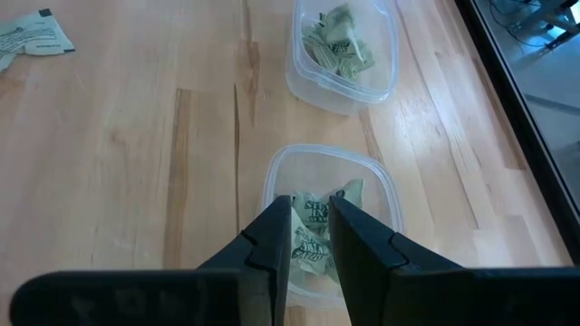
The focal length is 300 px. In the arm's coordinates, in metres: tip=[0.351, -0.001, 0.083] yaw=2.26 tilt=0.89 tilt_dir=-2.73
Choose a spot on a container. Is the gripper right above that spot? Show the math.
Container: at (313, 168)
Spot straight below the gripper: (256, 254)
Gap right in the image ≈ 0.023 m
Gap up in the image ≈ 0.046 m
Image right, in the arm's axes = (cos(yaw), sin(yaw)) = (cos(2.26), sin(2.26)) = (-0.636, 0.772)
Image up, in the arm's axes = (-sin(yaw), cos(yaw)) = (-0.772, -0.636)
Move = gap right × image right + gap up × image up = 0.023 × (-0.636, 0.772) + 0.046 × (-0.772, -0.636) = (-0.050, -0.011) m
New position = tip + move = (0.351, -0.001) + (-0.050, -0.011) = (0.301, -0.012) m
Length of the move = √((-0.050)² + (-0.011)²) = 0.051 m
Lined up (within 0.02 m)? 0.051 ≥ 0.02, so no
